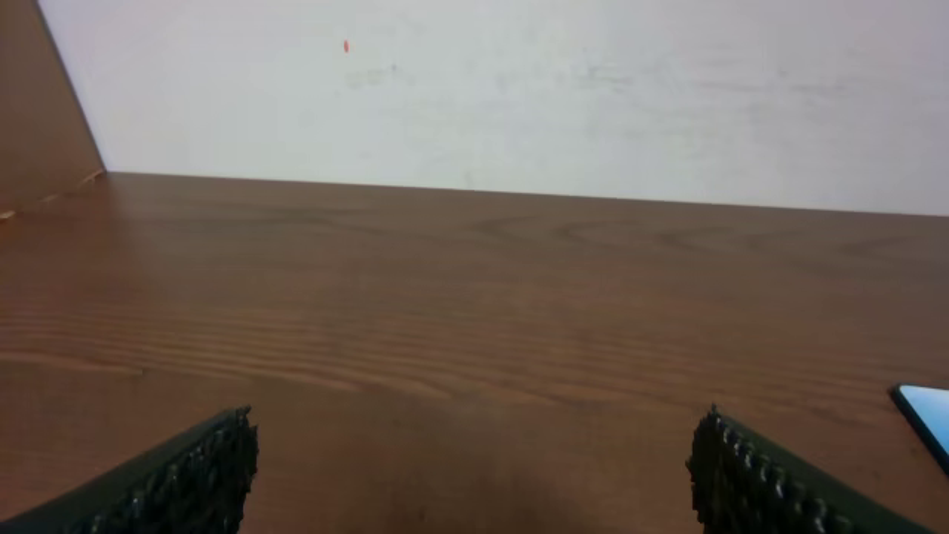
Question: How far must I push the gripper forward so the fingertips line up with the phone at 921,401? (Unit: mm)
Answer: I'd say 176 mm.

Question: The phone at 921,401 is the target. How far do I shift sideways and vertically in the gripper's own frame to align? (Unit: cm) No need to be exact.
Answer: The alignment correction needed for the phone at 921,401 in the tool frame is 30 cm to the right and 15 cm down.

